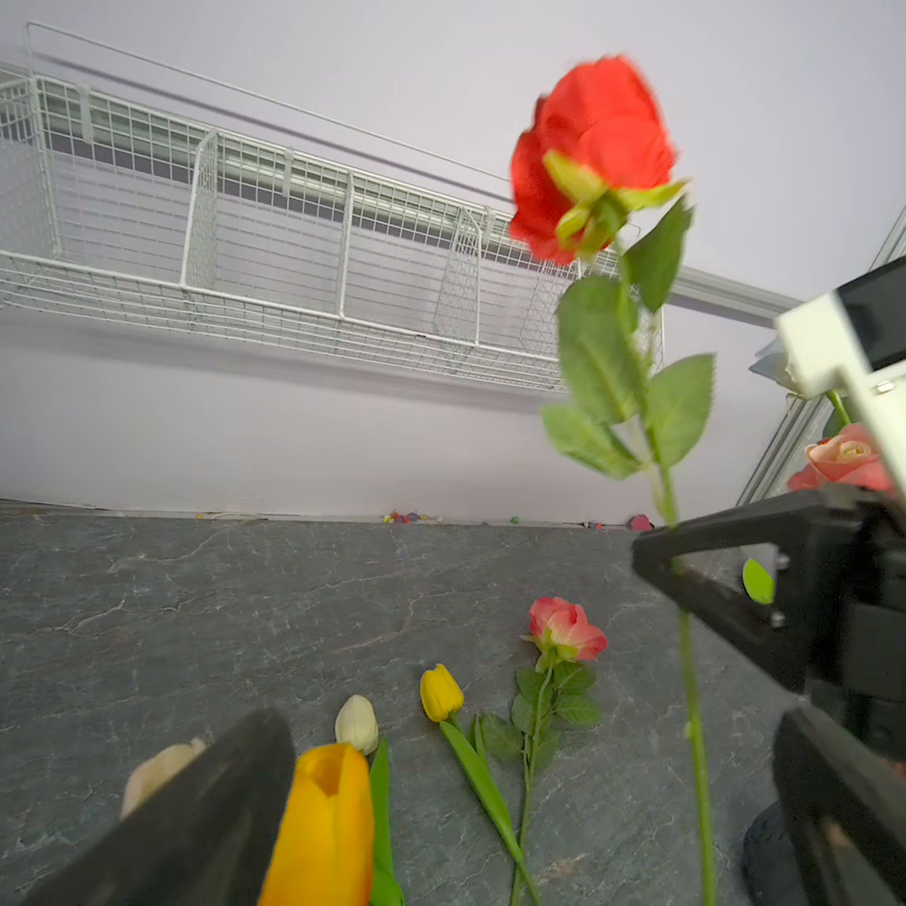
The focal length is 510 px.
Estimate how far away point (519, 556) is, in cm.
72.0
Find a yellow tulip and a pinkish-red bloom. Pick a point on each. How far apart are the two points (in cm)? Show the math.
Yellow tulip: pixel (329, 765), depth ~ 12.3 cm
Pinkish-red bloom: pixel (560, 627), depth ~ 56.6 cm
Offset across the image ~ 14.6 cm
Depth offset = 56.6 - 12.3 = 44.3 cm
Straight-line distance = sqrt(offset across the image**2 + depth offset**2) = sqrt(14.6**2 + 44.3**2) = 46.6 cm
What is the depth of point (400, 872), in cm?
37.9
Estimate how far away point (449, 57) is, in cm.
47.8
